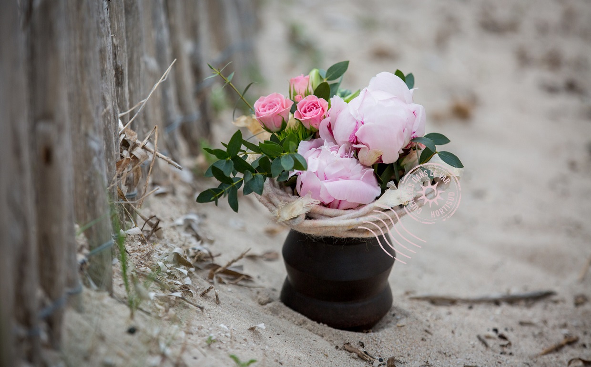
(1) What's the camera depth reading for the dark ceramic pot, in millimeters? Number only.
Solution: 641
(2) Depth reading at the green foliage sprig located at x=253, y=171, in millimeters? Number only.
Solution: 610
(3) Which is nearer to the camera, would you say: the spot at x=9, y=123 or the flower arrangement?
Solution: spot at x=9, y=123
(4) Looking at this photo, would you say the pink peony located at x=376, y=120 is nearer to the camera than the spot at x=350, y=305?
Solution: yes
